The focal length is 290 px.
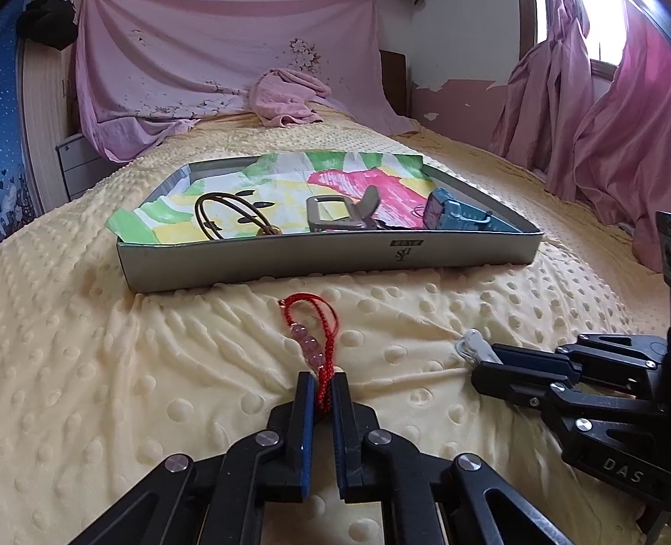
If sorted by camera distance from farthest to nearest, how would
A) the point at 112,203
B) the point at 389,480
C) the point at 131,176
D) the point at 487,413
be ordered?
1. the point at 131,176
2. the point at 112,203
3. the point at 487,413
4. the point at 389,480

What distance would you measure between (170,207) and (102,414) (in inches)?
8.79

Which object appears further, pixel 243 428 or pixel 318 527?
pixel 243 428

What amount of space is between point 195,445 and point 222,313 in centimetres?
7.0

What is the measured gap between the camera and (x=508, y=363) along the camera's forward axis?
130mm

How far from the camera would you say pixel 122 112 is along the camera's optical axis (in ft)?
2.843

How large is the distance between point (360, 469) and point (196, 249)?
136mm

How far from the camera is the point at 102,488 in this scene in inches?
2.24

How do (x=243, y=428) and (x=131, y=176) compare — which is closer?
(x=243, y=428)

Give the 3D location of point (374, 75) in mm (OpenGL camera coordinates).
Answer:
(243, 1184, -1443)

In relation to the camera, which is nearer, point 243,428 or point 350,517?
point 350,517

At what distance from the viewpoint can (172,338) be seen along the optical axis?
0.123 meters

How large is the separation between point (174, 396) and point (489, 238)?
0.223m

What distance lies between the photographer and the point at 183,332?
0.417 ft

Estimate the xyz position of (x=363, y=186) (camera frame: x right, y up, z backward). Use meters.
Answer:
(0.037, 0.112, -0.368)

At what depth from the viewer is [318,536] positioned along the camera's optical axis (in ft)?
0.220

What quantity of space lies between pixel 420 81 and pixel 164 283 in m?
1.915

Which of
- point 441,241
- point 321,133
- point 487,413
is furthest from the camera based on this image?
point 321,133

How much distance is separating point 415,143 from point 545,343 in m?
1.220

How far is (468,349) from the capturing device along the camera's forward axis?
0.137 meters

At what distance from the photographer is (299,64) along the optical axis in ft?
4.281

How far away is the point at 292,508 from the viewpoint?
2.94 inches

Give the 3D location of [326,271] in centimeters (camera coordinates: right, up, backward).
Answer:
(-0.5, 0.1, -18.0)
